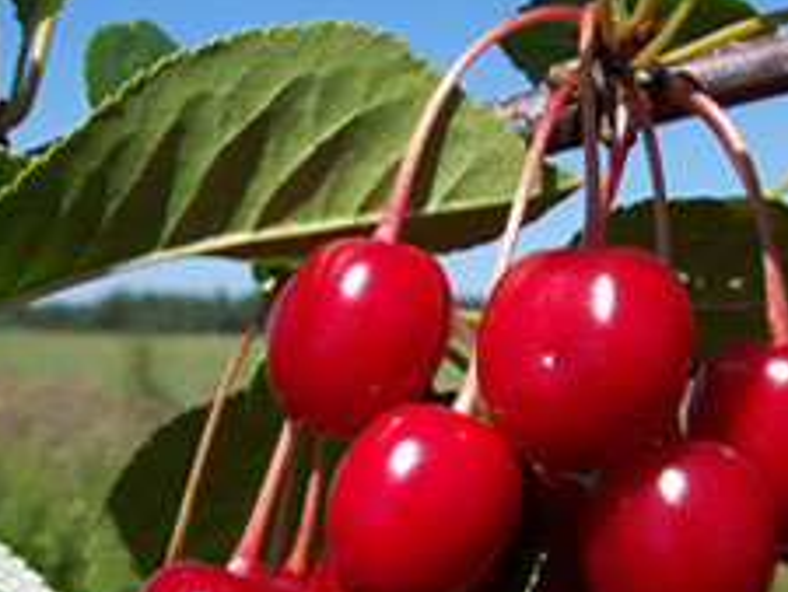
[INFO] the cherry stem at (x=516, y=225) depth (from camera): 20.2 centimeters
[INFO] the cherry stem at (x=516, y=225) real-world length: 3.0 centimeters
